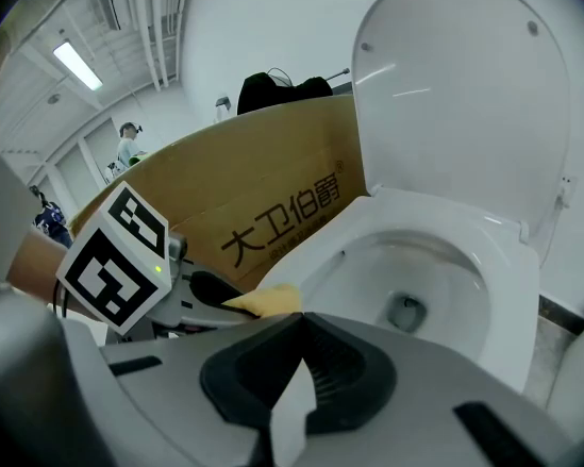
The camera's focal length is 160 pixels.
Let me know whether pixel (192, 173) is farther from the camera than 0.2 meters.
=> Yes.
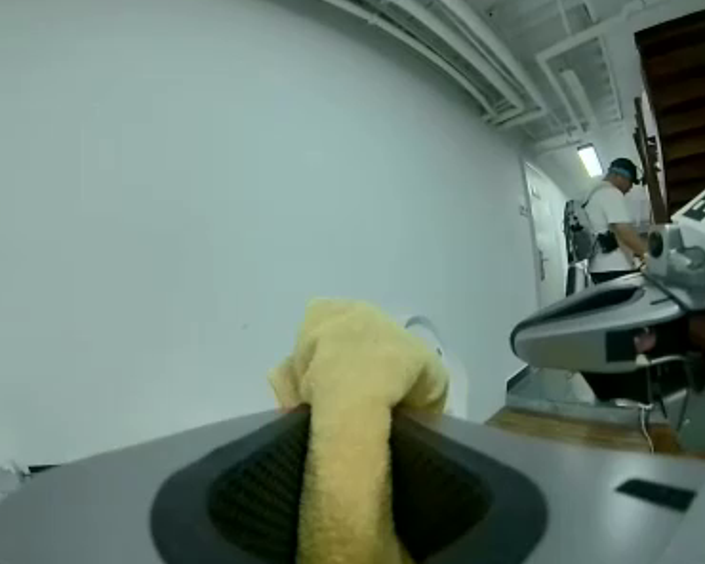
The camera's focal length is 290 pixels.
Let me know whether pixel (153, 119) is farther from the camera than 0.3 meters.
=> Yes.
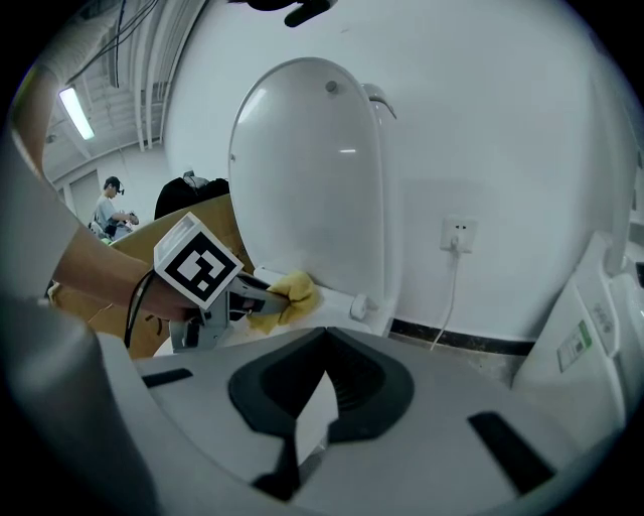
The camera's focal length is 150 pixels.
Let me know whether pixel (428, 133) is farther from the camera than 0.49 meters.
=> No.
